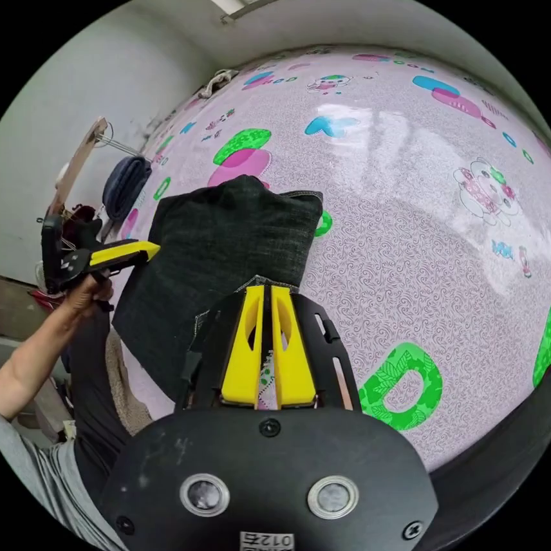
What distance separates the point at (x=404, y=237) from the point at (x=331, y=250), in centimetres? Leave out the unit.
8.0
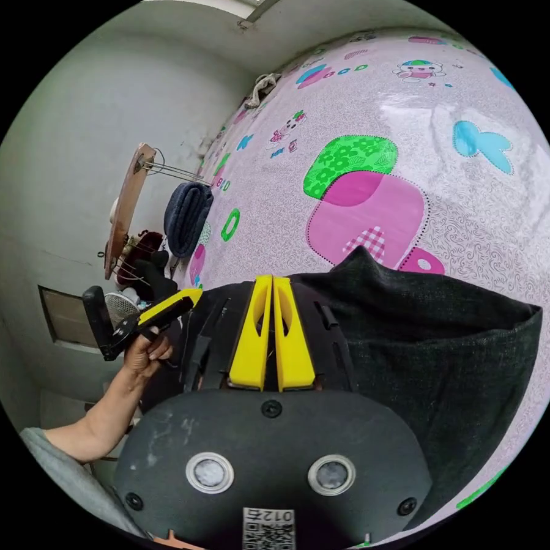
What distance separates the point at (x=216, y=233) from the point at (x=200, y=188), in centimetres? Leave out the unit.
19.8
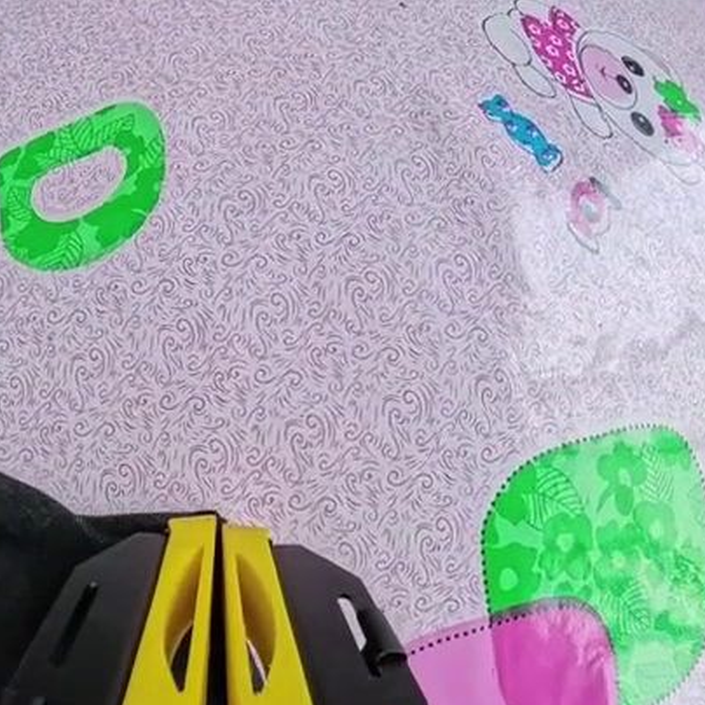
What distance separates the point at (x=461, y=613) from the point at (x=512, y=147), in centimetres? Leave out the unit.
19.3
